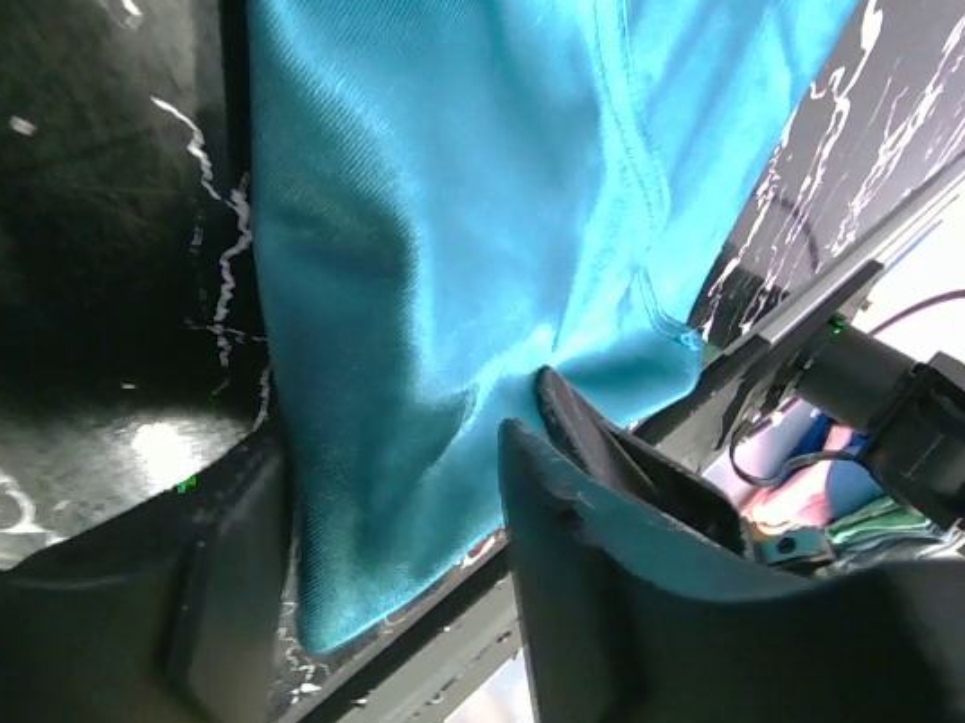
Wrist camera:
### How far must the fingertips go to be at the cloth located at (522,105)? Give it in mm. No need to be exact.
70 millimeters

